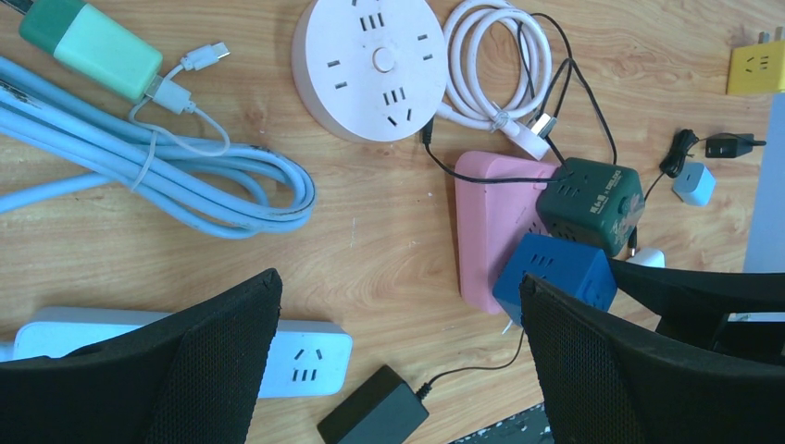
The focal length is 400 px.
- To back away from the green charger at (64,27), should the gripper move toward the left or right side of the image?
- Right
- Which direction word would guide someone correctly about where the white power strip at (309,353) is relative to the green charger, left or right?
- Right
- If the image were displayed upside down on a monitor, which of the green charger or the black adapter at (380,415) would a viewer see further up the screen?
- The black adapter
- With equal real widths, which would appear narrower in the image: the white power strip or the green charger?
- The white power strip
